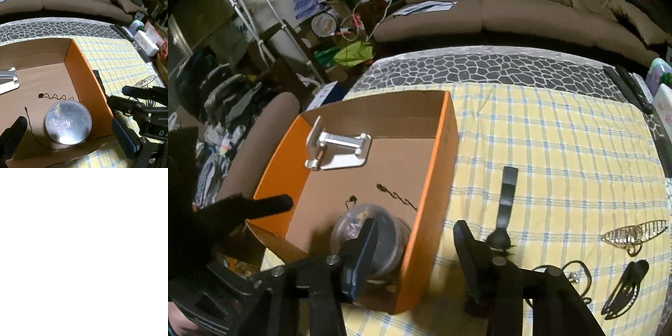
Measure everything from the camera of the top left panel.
From the lens, the cardboard box at (84, 73) is about 8.9 inches away.
The cardboard box at (84, 73) and point (36, 60) are 5.6 inches apart.
Taking depth into account, point (133, 35) and point (60, 86) are 27.0 inches apart.
The estimated depth of point (60, 86) from the camera is 10.7 inches.
Of point (36, 60) and point (80, 161), the shallower in depth is point (80, 161).
As the crow flies, point (23, 152) to point (80, 161) is 5.1 inches.
Point (100, 59) lies at a distance from point (88, 36) of about 5.6 inches.
In this image, the depth of point (133, 35) is roughly 25.8 inches.
